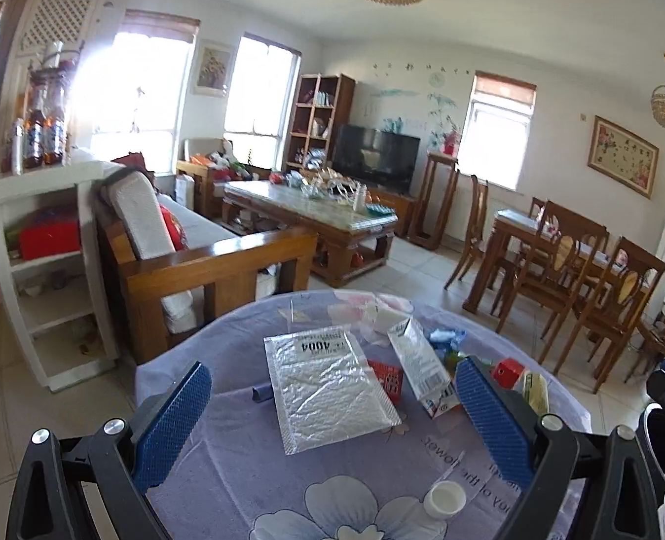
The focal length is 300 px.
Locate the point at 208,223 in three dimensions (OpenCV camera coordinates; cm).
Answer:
(-77.8, -29.5, 179.6)

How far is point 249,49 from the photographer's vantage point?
125.48 inches

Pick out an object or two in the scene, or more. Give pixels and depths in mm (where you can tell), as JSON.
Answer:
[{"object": "coffee table", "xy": [311, 219], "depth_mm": 2084}, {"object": "white shelf", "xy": [44, 260]}, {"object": "silver bubble mailer", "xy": [328, 392], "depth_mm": 271}, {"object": "flattened white carton", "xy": [422, 367], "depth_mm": 296}, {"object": "wooden sofa", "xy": [203, 264], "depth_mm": 908}, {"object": "white cap", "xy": [444, 499], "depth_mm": 197}]

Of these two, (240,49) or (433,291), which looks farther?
(240,49)

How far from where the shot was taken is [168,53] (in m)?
2.403

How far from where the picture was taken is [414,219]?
11.290 ft

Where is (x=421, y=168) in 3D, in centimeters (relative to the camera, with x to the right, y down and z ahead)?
(110.8, -126.6, 354.5)

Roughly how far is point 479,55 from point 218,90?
3307mm

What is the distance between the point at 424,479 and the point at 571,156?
383.4 centimetres

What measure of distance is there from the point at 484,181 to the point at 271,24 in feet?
11.594

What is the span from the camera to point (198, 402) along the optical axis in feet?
0.301

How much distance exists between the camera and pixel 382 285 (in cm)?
229.7

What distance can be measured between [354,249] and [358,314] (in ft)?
5.548

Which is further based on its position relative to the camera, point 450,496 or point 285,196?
point 285,196

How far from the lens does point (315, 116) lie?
4098mm

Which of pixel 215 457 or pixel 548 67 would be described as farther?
pixel 548 67

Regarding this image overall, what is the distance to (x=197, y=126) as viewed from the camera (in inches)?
123.89

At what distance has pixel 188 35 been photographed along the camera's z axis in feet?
7.992
